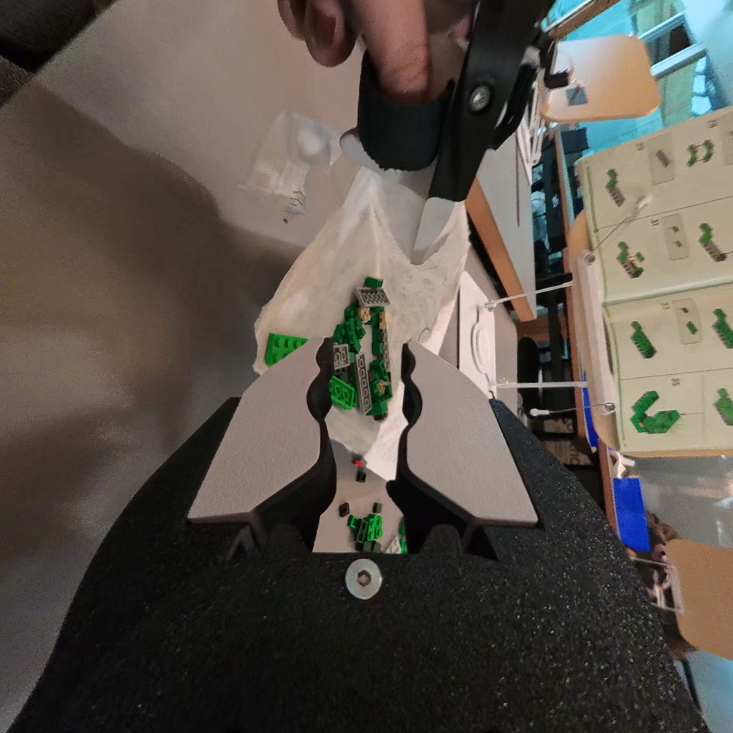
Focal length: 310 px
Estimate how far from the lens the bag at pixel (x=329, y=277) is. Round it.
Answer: 6 inches.
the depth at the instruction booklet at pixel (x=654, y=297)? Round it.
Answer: 15 inches.
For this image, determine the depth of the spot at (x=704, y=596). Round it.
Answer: 44 inches.
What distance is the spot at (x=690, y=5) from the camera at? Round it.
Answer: 170 inches.
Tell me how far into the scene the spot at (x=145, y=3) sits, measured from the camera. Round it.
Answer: 6 inches.
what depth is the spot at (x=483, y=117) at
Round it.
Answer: 4 inches.
